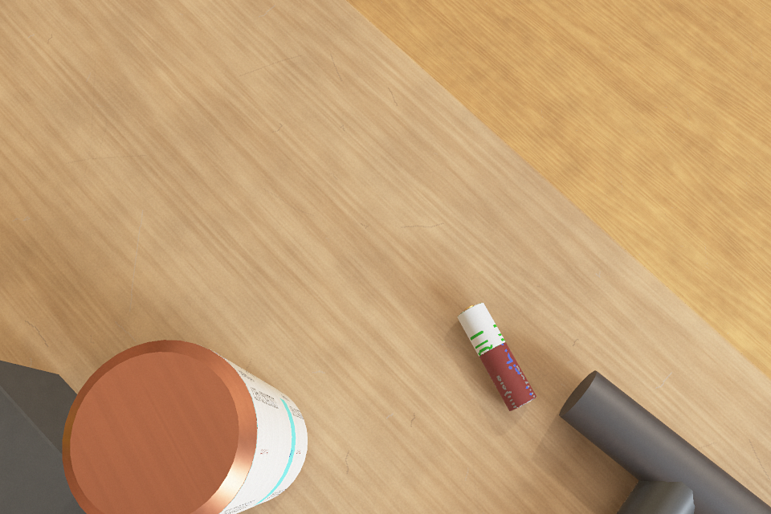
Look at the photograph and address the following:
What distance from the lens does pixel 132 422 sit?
17.8 centimetres

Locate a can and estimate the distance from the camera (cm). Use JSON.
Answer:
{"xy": [179, 434], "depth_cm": 17.7}

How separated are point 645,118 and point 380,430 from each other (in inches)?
48.68

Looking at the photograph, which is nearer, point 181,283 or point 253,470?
point 253,470

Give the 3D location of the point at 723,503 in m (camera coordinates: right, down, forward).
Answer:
(0.140, 0.102, 0.273)

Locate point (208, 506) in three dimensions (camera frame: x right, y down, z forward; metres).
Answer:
(-0.046, 0.065, 0.173)

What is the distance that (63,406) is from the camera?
28.0 centimetres

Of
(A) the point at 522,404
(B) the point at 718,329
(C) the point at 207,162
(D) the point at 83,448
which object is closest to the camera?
(D) the point at 83,448

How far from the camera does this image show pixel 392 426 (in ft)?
1.008

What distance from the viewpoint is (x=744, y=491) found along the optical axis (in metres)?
0.278

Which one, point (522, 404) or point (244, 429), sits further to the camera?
point (522, 404)

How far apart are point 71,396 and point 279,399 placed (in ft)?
0.379

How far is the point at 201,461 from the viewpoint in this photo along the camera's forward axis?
0.175 metres

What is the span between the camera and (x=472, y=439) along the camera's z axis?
30.6cm

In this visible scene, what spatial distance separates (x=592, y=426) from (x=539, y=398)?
0.031 meters

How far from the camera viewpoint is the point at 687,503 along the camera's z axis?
27.5 cm

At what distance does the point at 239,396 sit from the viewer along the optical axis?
18.1 cm

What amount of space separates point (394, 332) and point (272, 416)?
0.117m
